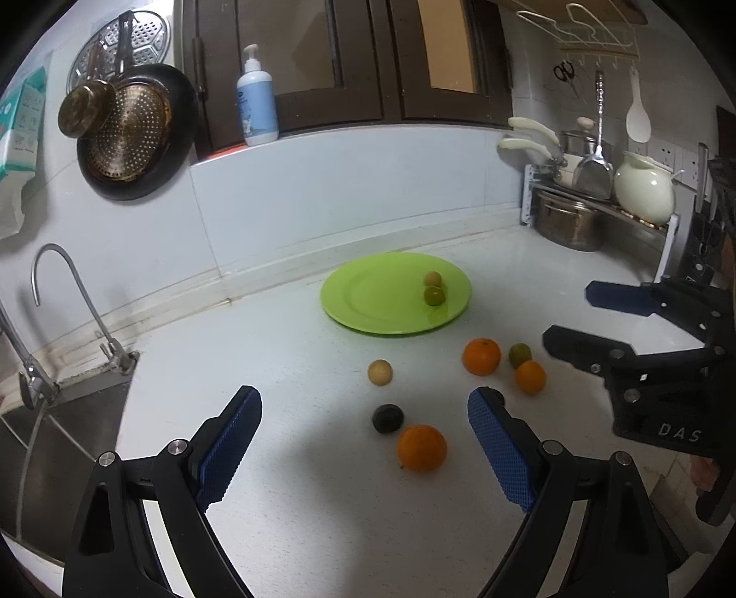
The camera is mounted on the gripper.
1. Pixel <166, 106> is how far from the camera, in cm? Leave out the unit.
23.6
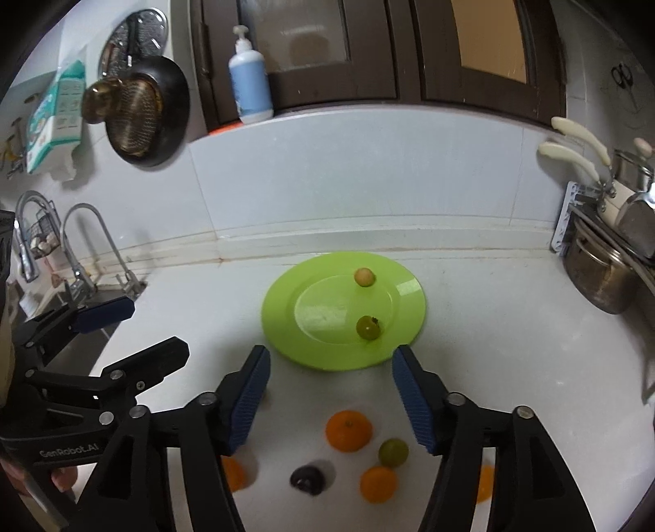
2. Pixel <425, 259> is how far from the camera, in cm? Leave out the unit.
40.8
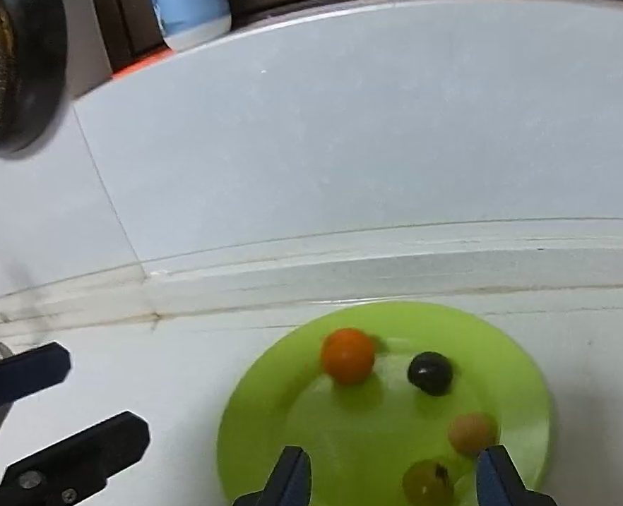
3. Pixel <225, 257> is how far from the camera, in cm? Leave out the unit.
40.9
